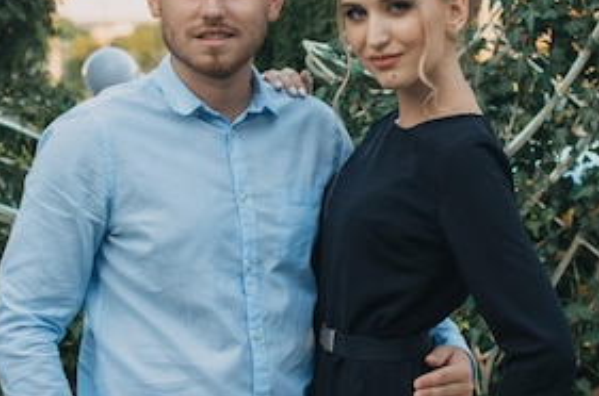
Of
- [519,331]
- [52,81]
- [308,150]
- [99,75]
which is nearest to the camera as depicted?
[519,331]

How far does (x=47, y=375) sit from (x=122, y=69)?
200cm

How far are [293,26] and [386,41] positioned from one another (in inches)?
99.4

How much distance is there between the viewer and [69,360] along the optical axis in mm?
3251

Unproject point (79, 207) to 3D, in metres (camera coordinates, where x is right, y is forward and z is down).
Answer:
(-0.32, 1.95, 0.01)

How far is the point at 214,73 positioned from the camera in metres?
2.02

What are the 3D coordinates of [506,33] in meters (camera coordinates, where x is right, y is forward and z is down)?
(0.48, 3.11, -0.38)

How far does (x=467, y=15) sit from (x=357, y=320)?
0.47 m

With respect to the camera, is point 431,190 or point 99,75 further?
point 99,75

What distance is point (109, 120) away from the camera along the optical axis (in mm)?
2001

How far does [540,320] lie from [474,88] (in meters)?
1.43

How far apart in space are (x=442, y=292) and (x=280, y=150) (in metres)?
0.38

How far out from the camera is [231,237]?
2.00 meters

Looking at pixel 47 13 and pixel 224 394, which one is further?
pixel 47 13

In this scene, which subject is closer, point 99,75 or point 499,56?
point 499,56

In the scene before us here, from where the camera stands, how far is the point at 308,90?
7.71ft

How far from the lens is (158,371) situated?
196 cm

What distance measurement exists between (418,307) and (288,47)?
254cm

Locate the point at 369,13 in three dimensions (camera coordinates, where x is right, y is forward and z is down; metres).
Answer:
(0.10, 1.87, -0.26)

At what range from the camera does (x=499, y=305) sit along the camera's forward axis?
68.7 inches

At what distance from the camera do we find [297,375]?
6.63 feet

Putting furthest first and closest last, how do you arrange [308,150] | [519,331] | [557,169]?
[557,169] → [308,150] → [519,331]

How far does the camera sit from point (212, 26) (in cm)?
200
